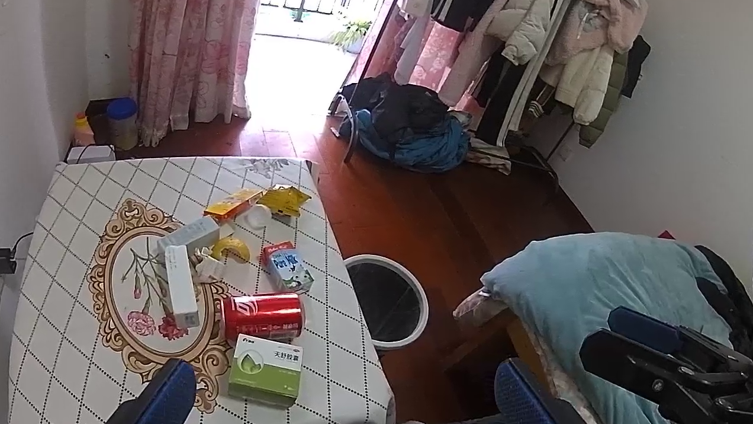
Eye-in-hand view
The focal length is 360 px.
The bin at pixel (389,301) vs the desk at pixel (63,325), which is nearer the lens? The desk, it seems.
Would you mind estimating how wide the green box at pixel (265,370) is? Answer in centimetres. Maybe 8.8 cm.
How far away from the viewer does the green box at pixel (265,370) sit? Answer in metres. 0.416 m, roughly.
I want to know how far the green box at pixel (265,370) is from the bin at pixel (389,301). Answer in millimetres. Straight line: 572 mm.
